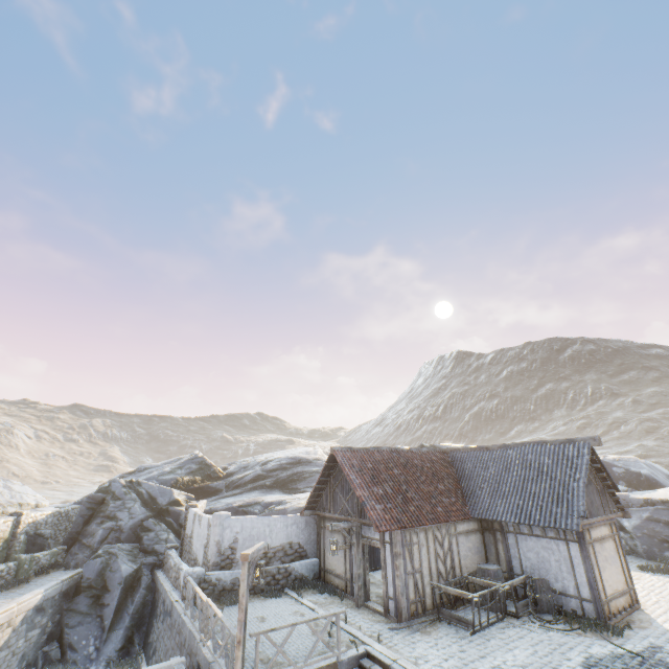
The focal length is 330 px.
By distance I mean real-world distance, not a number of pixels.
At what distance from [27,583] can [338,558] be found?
15.8 m

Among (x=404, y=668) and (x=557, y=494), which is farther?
(x=557, y=494)

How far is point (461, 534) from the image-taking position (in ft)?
47.3

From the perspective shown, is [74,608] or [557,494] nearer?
[557,494]

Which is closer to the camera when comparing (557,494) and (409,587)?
(409,587)

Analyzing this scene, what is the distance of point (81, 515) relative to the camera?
71.6ft

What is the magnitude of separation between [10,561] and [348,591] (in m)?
17.3

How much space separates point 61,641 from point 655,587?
27946mm

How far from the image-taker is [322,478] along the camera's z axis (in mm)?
16141

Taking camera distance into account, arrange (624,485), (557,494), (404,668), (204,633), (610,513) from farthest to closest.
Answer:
(624,485), (610,513), (557,494), (204,633), (404,668)

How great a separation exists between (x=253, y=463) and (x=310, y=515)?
1818 cm

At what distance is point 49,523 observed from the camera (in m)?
20.7

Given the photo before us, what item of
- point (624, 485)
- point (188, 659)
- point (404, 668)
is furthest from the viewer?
point (624, 485)

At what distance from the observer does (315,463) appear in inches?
1273

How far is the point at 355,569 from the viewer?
13.6 metres

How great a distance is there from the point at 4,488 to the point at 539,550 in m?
35.5

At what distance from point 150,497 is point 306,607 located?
1498 cm

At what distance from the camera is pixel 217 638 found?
1080 centimetres

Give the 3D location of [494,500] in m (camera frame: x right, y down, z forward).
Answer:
(7.08, 7.31, 14.77)

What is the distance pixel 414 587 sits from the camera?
12.3m

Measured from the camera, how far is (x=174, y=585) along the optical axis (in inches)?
627

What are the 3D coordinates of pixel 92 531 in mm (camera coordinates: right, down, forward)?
(-14989, 12205, 20719)

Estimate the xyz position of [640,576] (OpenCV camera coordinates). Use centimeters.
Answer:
(1470, 1163, 1608)
